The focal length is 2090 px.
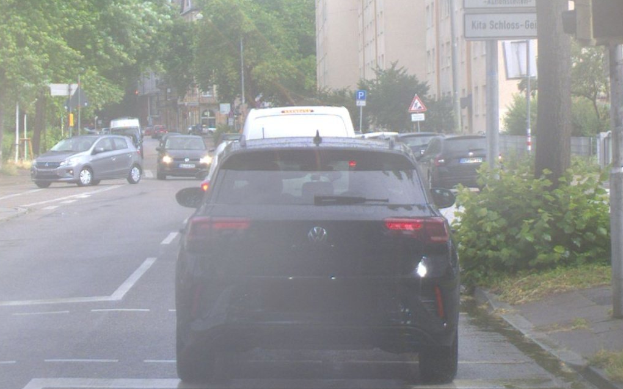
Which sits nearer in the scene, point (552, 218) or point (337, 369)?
point (337, 369)

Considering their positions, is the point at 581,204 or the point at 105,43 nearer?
the point at 581,204

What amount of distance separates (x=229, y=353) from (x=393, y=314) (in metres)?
1.01

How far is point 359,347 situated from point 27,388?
2132 mm

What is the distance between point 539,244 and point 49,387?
8245 millimetres

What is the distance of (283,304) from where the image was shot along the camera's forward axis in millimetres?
11963

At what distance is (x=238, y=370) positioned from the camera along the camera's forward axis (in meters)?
12.5

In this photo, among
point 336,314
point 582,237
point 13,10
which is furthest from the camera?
point 13,10

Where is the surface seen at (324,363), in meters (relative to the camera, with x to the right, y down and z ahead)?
(0.08, 0.99, 12.36)

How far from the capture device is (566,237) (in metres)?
20.2

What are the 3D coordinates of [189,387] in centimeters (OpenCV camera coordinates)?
(-73, 115, 1252)

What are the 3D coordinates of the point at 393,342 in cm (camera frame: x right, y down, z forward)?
(48, 87, 1239)

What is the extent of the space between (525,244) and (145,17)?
5757 centimetres

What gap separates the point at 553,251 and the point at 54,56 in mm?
55073

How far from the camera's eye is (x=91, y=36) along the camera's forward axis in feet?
256

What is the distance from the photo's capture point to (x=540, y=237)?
787 inches

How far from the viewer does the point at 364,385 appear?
12.7 metres

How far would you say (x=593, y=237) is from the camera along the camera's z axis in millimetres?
20267

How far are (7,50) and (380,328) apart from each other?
64.7m

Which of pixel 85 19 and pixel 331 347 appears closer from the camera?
pixel 331 347

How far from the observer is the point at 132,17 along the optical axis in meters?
76.8

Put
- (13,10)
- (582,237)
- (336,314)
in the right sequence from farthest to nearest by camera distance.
1. (13,10)
2. (582,237)
3. (336,314)

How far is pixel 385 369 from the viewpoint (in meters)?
12.3
